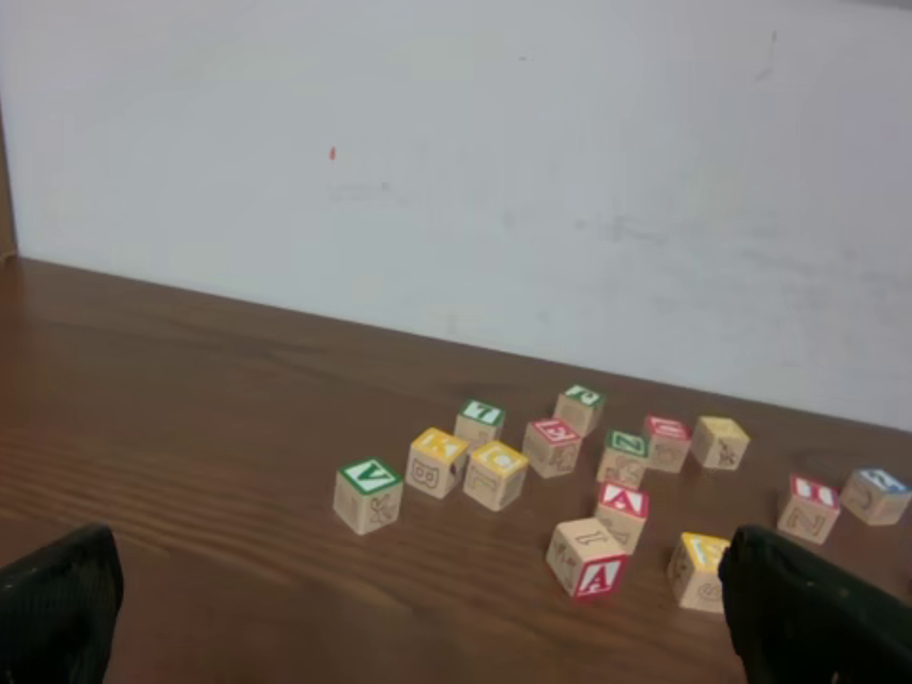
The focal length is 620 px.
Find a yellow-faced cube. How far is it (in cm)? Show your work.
Location: (698, 557)
Edges: (693, 608), (700, 535)
Size in the image = √((700 - 693)² + (608 - 535)²) = 73 px
Physical size ≈ 4.1 cm
Depth = focal length × physical size / size in the image = 620 × 4.1 / 73 = 34.8 cm
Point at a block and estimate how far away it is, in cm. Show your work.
Location: (367, 494)
Edges: (368, 460), (368, 532)
Size in the image = 532 - 460 = 72 px
Physical size ≈ 4.3 cm
Depth = focal length × physical size / size in the image = 620 × 4.3 / 72 = 37.0 cm
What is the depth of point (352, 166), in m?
0.592
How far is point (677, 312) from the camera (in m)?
0.595
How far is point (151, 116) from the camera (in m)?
0.605
